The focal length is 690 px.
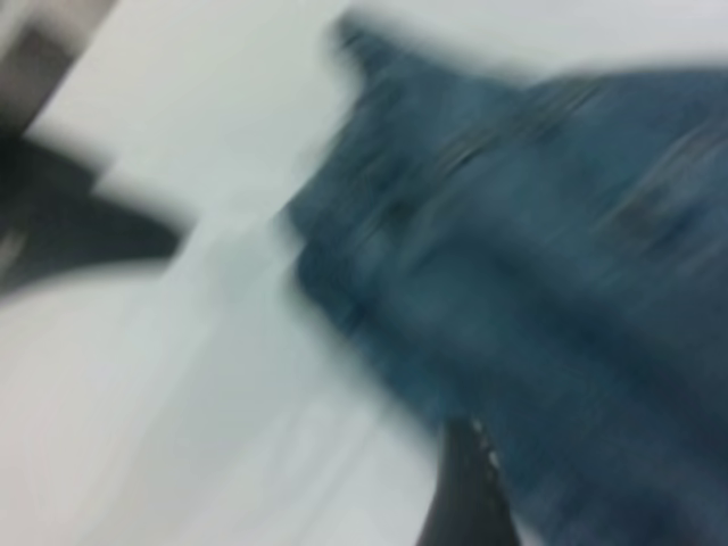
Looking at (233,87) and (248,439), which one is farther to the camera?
(233,87)

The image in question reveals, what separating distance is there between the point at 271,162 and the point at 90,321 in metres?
0.138

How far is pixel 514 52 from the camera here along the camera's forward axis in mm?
319

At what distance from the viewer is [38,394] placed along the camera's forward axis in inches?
15.35

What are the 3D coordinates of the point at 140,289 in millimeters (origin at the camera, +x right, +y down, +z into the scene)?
(-118, 5, 378)

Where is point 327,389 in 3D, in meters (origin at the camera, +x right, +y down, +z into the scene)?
(-0.013, 0.045, 0.280)

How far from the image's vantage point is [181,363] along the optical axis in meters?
0.334

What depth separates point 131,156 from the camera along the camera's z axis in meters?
0.456

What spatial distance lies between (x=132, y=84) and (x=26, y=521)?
30.9cm

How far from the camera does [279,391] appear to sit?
29.3 cm

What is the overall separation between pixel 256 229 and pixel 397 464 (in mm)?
146

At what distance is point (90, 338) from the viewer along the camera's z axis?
0.386 meters

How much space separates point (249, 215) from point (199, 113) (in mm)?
114

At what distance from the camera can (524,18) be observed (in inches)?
12.84

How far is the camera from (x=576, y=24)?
30.6 cm

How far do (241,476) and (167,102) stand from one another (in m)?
0.275

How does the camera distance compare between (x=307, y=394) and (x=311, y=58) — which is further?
(x=311, y=58)

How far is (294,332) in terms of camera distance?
305 mm

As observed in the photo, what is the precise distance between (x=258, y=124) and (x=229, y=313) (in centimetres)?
11.8

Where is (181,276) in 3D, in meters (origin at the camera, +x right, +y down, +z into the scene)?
(-0.093, -0.002, 0.364)
